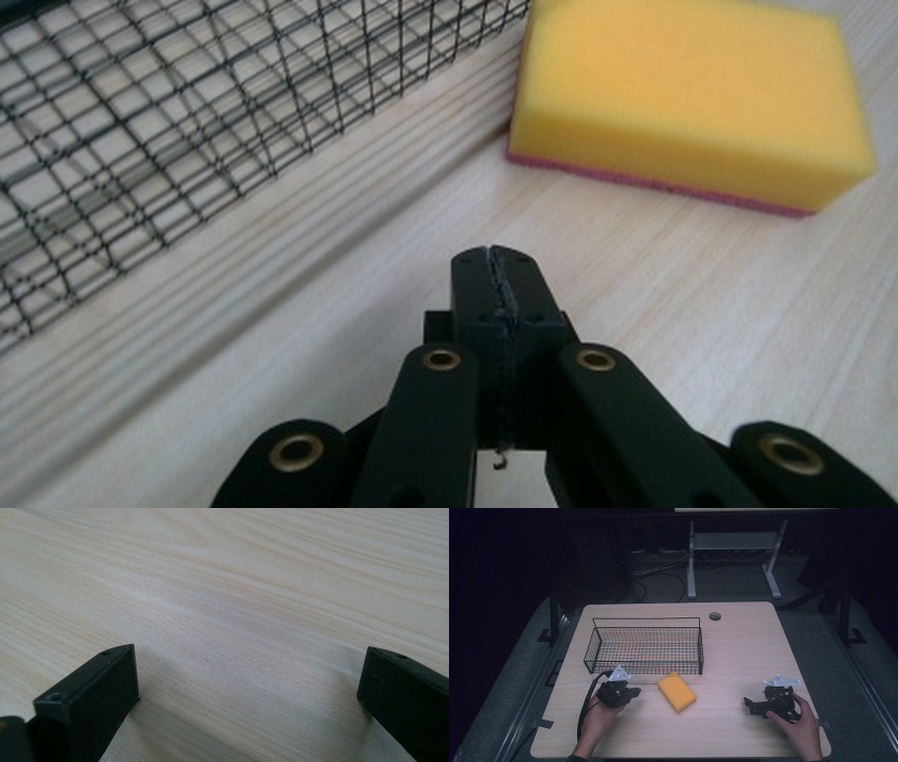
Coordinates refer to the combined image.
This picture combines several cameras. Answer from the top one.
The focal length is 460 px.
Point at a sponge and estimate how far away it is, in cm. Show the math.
Location: (689, 95)
Opposite edges: (522, 64), (866, 125)
Span in pixels = √((866 - 522)² + (125 - 64)²) = 349 px
True span ≈ 11.1 cm
Distance from the camera = focal length · true span / span in pixels = 460 · 11.1 / 349 = 14.6 cm
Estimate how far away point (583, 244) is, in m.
0.151
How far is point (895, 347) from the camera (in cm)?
14.5
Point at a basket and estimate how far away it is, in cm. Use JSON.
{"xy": [210, 117], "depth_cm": 16.0}
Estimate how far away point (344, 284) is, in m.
0.139
